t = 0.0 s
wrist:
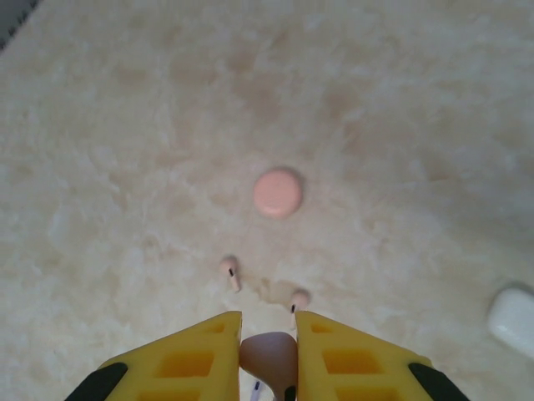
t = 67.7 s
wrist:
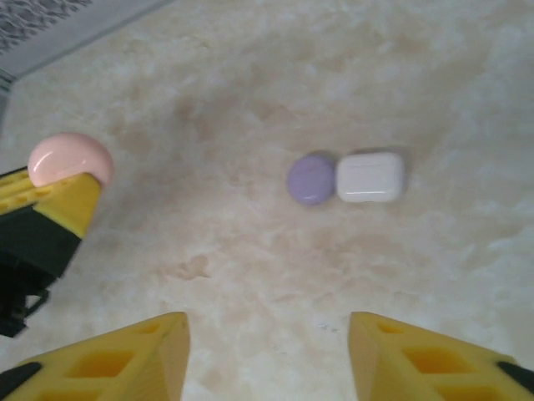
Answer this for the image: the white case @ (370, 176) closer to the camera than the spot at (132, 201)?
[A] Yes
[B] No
[A]
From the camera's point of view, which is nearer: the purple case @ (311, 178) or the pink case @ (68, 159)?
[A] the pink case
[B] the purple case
[A]
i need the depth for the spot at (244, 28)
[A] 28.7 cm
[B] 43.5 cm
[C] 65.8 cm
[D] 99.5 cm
[B]
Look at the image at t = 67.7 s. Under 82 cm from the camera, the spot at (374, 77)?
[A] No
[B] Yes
[B]
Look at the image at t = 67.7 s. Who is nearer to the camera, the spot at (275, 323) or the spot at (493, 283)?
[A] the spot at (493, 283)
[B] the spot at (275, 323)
[A]
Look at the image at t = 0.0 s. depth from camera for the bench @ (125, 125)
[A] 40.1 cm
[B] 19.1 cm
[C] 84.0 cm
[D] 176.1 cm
[A]
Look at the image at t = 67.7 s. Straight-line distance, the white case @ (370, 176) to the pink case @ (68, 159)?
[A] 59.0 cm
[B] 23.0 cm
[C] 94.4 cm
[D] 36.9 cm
[B]
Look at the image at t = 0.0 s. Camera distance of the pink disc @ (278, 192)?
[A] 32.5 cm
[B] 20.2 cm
[A]
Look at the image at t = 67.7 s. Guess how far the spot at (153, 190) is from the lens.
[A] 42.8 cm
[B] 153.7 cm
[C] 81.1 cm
[A]
